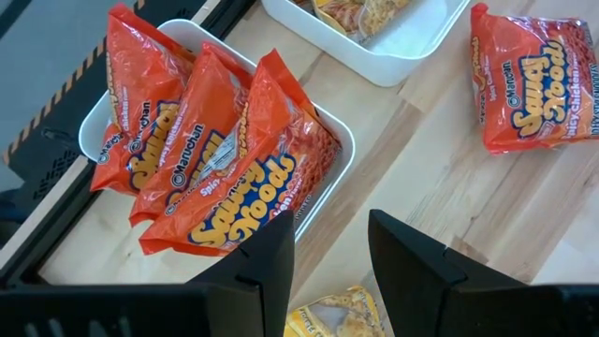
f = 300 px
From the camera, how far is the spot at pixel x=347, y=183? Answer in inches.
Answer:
12.3 inches
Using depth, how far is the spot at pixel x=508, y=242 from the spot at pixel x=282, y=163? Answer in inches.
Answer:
9.6 inches
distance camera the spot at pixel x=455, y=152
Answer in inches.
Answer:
12.3 inches
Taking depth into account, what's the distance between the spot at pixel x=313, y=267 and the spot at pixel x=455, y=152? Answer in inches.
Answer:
7.4 inches
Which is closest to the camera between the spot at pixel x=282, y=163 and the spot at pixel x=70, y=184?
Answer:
The spot at pixel x=282, y=163
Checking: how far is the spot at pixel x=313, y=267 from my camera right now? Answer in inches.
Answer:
11.9 inches
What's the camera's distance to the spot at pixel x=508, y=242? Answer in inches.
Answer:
11.7 inches
